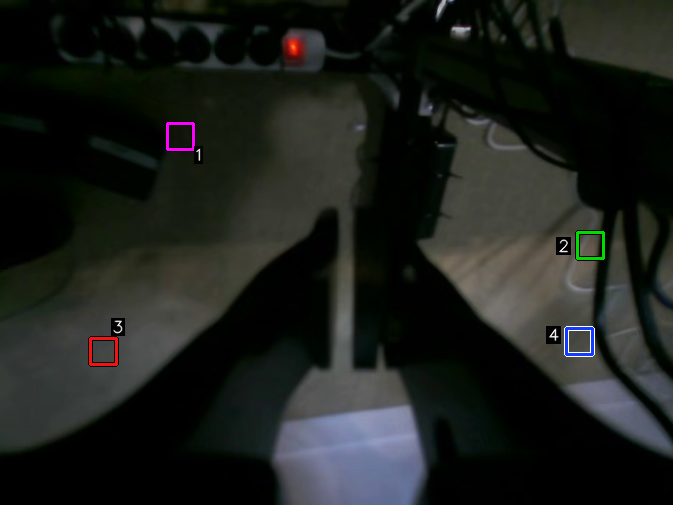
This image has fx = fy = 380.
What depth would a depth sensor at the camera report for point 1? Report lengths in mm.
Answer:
The range from the camera to point 1 is 612 mm.
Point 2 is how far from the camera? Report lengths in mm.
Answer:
Point 2 appears at a camera distance of 913 mm.
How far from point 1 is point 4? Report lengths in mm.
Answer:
Taking depth into account, point 4 and point 1 are 1190 mm apart.
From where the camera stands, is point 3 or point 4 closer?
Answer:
Out of point 3 and point 4, closest to the camera is point 3.
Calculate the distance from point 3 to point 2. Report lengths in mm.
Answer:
The vector from point 3 to point 2 has a length of 1149 mm.
